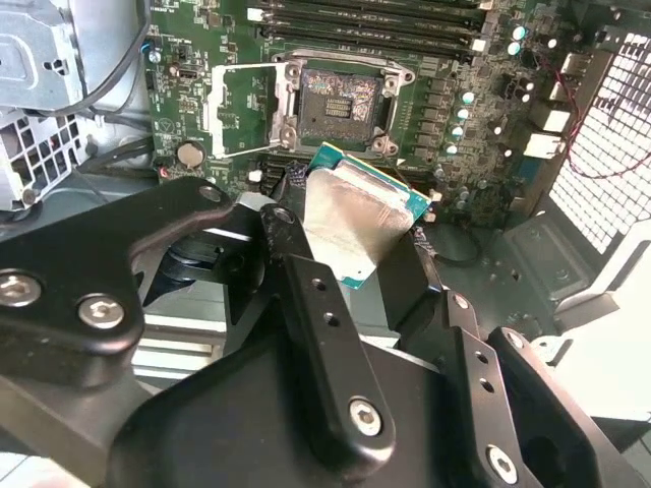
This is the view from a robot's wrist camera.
1. the cpu cover near 245,107 vs the spot at pixel 558,278, which is further away
(A) the spot at pixel 558,278 (B) the cpu cover near 245,107
B
2. am i right that the spot at pixel 377,359 is further from camera than the spot at pixel 520,175
(A) Yes (B) No
B
3. which is nearer, the spot at pixel 339,312 or the spot at pixel 600,305
(A) the spot at pixel 600,305 (B) the spot at pixel 339,312
B
4. What is the distance between the camera and the spot at pixel 274,153?
(A) 56.0 cm (B) 32.4 cm
B
5. is the spot at pixel 239,314 closer than 30 cm to the camera
(A) Yes (B) No
A
6. What is the direct line distance between the spot at pixel 377,359 and the cpu cover near 245,107?
(A) 26.4 cm (B) 11.8 cm (C) 17.6 cm (D) 7.9 cm
A
